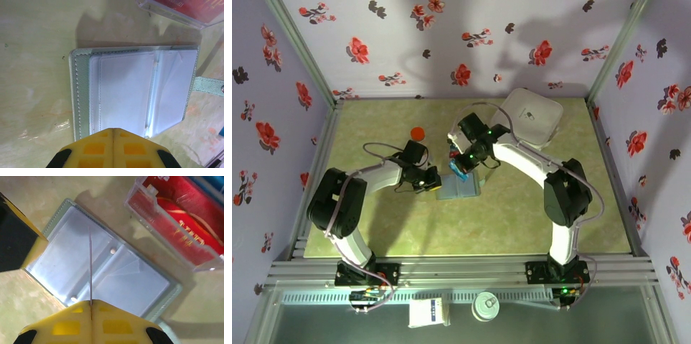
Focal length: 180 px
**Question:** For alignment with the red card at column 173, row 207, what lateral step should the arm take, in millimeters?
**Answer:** Right 73 millimetres.

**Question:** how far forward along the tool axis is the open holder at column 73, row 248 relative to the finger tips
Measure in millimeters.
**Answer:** 109 millimetres.

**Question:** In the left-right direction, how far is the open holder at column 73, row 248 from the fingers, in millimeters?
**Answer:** Left 18 millimetres.

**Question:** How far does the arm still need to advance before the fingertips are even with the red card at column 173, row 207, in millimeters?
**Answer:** 82 millimetres.

